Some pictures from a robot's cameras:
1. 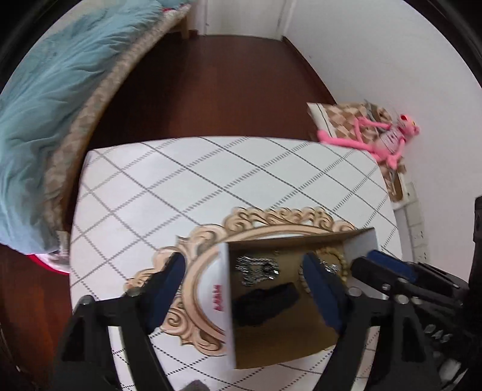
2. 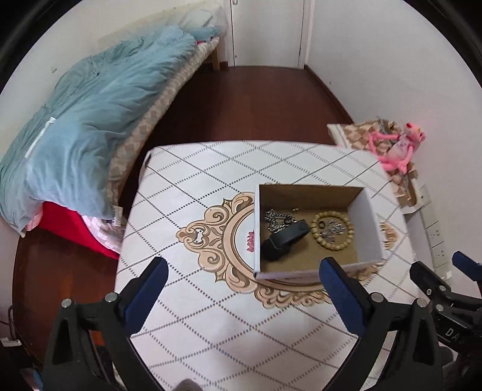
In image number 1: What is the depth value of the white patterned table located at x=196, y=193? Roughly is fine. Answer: 242 millimetres
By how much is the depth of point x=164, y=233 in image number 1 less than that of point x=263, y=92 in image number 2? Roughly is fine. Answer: 1181 millimetres
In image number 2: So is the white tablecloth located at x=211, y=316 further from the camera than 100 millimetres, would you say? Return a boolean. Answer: True
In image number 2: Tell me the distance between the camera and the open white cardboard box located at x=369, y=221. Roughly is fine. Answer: 234 millimetres
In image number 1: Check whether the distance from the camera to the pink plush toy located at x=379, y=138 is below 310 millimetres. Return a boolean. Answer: False
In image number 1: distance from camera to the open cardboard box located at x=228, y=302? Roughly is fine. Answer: 137 millimetres
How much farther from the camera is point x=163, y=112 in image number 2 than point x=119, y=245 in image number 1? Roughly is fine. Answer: 396 millimetres
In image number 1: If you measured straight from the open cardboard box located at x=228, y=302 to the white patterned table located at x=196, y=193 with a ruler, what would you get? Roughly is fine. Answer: 151 millimetres
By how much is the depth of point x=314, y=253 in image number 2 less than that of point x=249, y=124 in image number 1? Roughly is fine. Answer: 627 millimetres
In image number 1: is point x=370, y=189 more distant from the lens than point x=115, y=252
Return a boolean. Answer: True
